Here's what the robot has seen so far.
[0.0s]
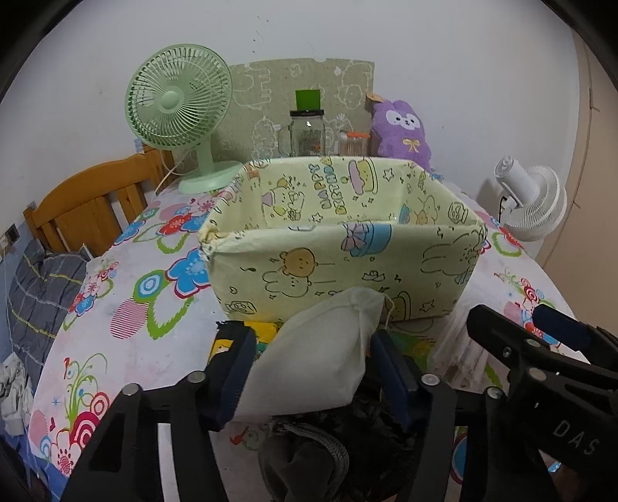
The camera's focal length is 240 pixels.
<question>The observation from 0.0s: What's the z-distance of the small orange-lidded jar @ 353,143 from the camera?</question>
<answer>49.3 cm.</answer>
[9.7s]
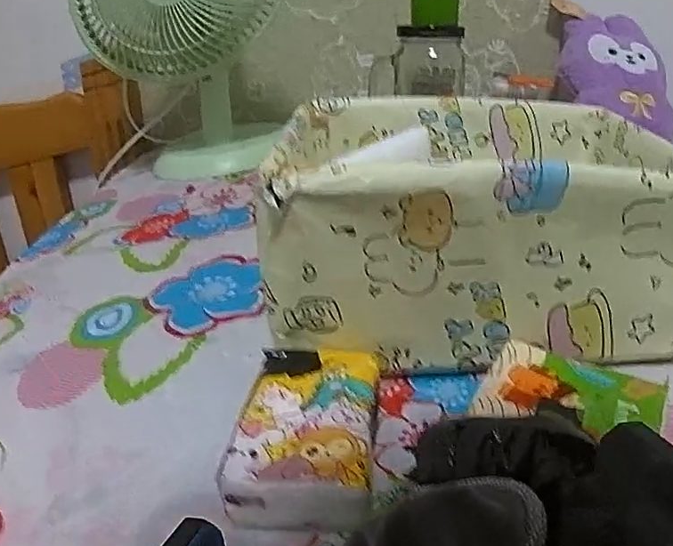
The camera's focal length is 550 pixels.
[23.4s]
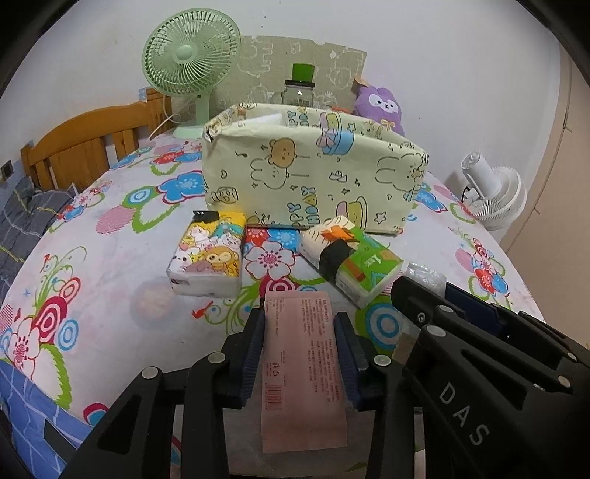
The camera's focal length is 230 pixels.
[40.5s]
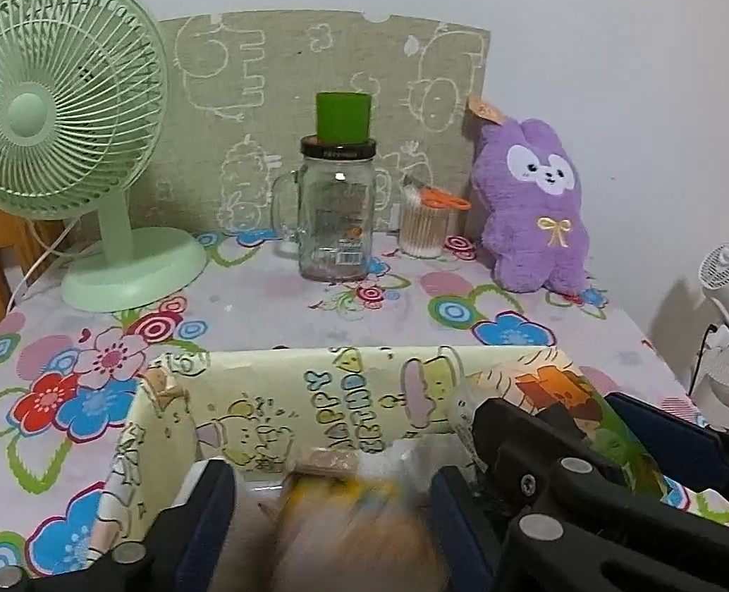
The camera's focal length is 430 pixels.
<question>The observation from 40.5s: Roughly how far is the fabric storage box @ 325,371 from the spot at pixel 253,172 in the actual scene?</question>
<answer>39.7 cm.</answer>
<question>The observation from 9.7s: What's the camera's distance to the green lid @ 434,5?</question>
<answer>51.9 cm.</answer>
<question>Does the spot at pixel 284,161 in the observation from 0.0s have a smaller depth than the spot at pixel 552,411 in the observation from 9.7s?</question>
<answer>No.</answer>
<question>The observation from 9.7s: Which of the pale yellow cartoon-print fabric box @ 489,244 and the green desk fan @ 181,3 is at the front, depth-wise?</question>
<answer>The pale yellow cartoon-print fabric box.</answer>
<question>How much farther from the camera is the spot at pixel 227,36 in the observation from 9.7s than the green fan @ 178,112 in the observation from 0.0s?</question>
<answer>18.5 cm.</answer>
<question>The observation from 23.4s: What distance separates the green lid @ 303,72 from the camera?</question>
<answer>39.0 cm.</answer>
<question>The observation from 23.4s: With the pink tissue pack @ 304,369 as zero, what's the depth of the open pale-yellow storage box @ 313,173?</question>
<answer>7.3 cm.</answer>
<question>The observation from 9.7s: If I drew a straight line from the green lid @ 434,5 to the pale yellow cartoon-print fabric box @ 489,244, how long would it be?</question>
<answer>41.7 cm.</answer>
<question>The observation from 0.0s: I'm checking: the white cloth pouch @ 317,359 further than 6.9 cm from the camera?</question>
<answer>Yes.</answer>
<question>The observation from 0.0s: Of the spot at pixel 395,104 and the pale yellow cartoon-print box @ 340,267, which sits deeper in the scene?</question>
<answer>The spot at pixel 395,104.</answer>
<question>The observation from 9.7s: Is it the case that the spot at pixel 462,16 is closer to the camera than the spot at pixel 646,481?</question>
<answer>No.</answer>
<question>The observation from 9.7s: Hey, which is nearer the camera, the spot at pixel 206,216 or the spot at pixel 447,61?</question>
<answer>The spot at pixel 206,216.</answer>
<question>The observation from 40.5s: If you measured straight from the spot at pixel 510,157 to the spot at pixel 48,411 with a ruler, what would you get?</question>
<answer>51.2 cm.</answer>
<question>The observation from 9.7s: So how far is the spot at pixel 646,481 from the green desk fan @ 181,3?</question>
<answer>50.4 cm.</answer>
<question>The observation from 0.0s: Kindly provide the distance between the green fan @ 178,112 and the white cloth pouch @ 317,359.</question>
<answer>43.3 cm.</answer>
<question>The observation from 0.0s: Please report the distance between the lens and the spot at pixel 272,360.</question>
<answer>10.7 cm.</answer>
